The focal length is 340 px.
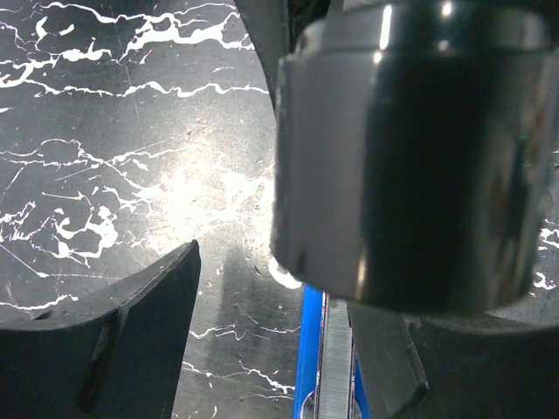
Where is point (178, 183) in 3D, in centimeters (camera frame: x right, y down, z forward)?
(-5.5, -1.6, 19.9)

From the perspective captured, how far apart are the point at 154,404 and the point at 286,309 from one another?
94 mm

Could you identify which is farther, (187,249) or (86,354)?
(187,249)

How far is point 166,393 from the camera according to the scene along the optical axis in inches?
4.17

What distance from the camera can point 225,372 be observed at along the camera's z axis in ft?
0.59

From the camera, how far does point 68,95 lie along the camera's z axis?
0.720 feet

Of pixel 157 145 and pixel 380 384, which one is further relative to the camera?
pixel 157 145

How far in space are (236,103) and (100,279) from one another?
13.0 cm

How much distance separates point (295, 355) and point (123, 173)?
0.14 m

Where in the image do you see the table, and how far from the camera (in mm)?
(202, 193), 196 mm

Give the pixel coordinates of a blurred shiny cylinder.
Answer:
[410,157]

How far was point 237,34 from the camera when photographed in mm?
207

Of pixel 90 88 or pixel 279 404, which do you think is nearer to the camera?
pixel 279 404

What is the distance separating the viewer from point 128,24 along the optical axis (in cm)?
22.0

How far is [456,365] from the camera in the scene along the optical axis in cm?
5.6

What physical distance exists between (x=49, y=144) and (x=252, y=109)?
0.13 metres

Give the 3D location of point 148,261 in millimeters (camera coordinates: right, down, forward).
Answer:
(-71, 28, 195)

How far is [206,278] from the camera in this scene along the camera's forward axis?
7.43 inches

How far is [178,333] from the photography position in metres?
0.12
